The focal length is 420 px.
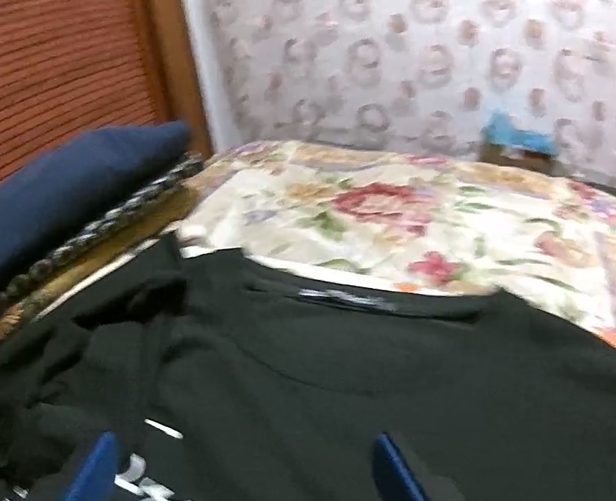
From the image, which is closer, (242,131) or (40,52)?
(40,52)

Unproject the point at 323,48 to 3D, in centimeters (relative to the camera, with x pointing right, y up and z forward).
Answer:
(9.1, 85.8, 163.9)

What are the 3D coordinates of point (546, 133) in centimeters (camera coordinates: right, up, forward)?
(97.3, 51.0, 146.1)

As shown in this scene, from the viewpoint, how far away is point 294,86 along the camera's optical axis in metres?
1.769

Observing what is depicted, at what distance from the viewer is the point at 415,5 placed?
1.418 m

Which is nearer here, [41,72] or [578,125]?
[41,72]

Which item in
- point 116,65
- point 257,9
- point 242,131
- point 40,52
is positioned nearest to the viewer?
point 40,52

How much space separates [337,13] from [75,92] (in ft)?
3.559

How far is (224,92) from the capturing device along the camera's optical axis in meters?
1.870

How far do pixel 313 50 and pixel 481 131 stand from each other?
75.7 centimetres

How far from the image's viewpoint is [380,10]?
58.10 inches

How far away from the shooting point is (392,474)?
3.47 inches

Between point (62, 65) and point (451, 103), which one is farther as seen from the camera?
point (451, 103)

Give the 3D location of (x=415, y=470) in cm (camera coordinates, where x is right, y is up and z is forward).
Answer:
(2.6, -4.8, 8.4)

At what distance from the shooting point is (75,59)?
946 millimetres

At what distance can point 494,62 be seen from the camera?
4.656 ft

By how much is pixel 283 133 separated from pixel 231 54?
1.477ft

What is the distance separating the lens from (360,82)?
1.665 meters

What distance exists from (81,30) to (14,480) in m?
1.185

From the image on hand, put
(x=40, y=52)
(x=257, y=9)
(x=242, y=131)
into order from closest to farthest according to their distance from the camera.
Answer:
(x=40, y=52) → (x=257, y=9) → (x=242, y=131)

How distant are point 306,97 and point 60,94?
3.595ft

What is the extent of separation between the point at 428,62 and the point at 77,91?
126.3 cm

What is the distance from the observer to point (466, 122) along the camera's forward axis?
5.190 feet
